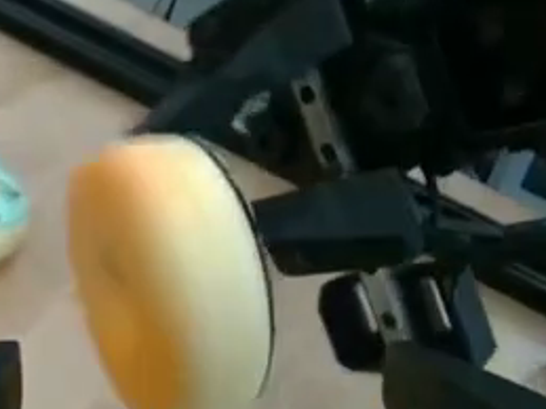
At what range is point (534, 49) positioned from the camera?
0.653 ft

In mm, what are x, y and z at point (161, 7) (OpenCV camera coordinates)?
(-483, -835, 2916)

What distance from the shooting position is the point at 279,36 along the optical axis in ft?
0.65

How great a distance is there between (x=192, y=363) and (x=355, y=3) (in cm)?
12.4

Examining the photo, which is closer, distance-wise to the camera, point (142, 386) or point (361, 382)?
point (142, 386)

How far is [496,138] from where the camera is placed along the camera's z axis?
21.7cm

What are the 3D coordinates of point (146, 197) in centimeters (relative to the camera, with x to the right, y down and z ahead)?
(-2.7, -0.2, 14.5)

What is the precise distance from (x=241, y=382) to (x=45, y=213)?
0.28 m

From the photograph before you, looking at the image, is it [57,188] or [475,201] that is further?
[475,201]

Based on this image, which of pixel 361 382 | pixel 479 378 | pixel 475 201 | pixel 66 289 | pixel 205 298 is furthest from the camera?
pixel 475 201

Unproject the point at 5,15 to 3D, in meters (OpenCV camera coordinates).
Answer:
(-0.221, -0.157, 0.543)

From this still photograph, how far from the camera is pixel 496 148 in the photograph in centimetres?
22.0

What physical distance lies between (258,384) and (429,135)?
10.6 cm

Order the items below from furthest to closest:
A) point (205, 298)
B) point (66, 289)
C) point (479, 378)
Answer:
point (66, 289) > point (205, 298) > point (479, 378)

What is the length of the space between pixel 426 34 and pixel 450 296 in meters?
0.08

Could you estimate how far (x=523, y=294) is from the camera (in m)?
0.56

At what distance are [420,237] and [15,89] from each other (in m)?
0.38

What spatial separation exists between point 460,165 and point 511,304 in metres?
0.36

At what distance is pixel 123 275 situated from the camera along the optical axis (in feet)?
0.49

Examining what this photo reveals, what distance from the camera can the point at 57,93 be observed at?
1.680 feet

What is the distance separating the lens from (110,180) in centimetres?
15.1

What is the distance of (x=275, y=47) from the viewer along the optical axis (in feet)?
0.65

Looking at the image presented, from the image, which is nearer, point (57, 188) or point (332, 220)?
point (332, 220)
